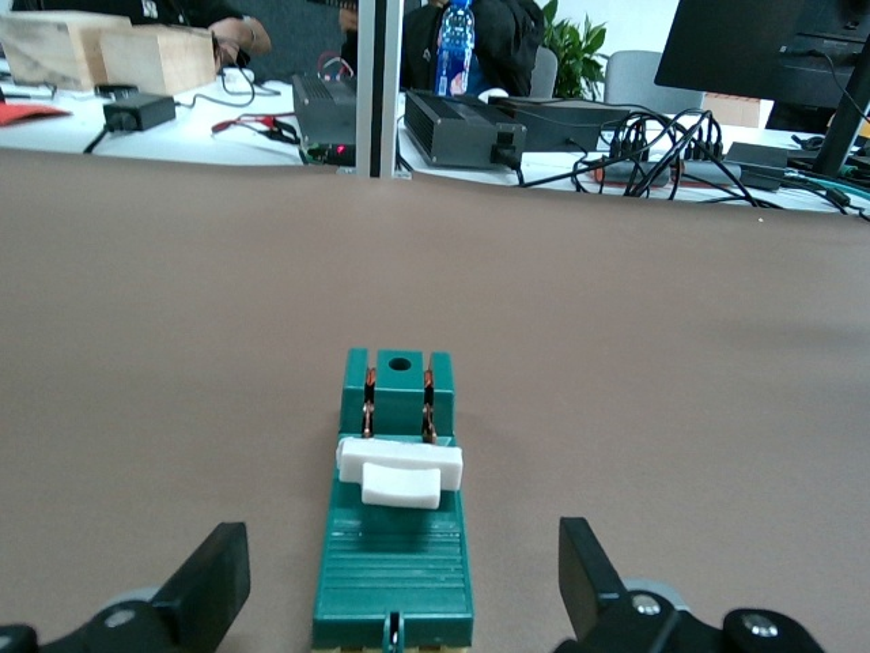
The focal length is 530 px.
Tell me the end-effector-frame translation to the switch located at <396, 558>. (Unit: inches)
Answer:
Left by 0.1 in / down by 0.0 in / back by 0.6 in.
